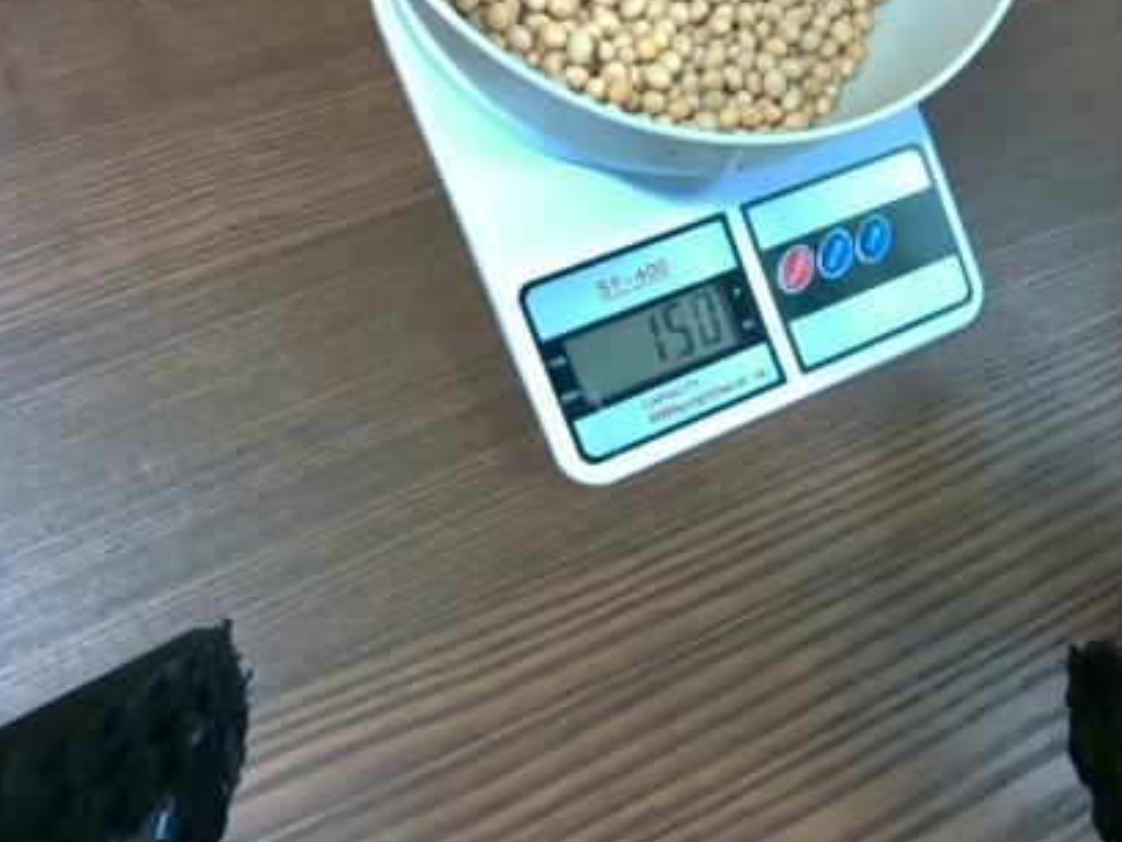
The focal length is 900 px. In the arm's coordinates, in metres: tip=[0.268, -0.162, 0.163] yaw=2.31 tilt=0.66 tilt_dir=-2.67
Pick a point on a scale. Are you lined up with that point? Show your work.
Scale: at (697, 298)
Where the gripper would land if lowered vertically: (553, 585)
Gap right in the image ≈ 0.038 m
Gap up in the image ≈ 0.085 m
Image right, in the arm's axes = (cos(yaw), sin(yaw)) = (cos(2.31), sin(2.31)) = (-0.674, 0.739)
Image up, in the arm's axes = (-sin(yaw), cos(yaw)) = (-0.739, -0.674)
Move = gap right × image right + gap up × image up = 0.038 × (-0.674, 0.739) + 0.085 × (-0.739, -0.674) = (-0.088, -0.029) m
Target = tip + move = (0.268, -0.162) + (-0.088, -0.029) = (0.180, -0.191) m
Distance to move = √((-0.088)² + (-0.029)²) = 0.093 m
Lined up (within 0.02 m)? 0.093 ≥ 0.02, so no
